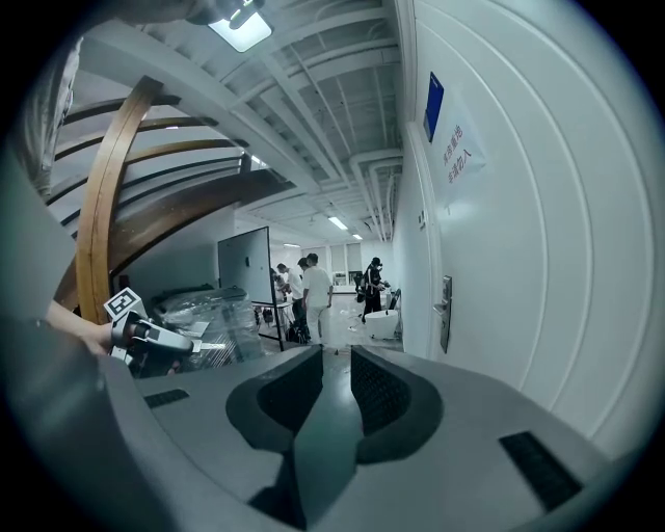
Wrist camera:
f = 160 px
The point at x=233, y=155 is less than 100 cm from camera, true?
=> Nope.
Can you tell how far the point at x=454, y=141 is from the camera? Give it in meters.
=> Approx. 0.331 m.
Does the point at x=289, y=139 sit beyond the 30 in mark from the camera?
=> Yep.
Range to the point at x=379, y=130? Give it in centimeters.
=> Approx. 129.0 cm.
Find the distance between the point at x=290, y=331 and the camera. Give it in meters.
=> Approx. 2.713 m.
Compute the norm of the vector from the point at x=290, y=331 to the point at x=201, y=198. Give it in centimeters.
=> Approx. 254.2 cm.
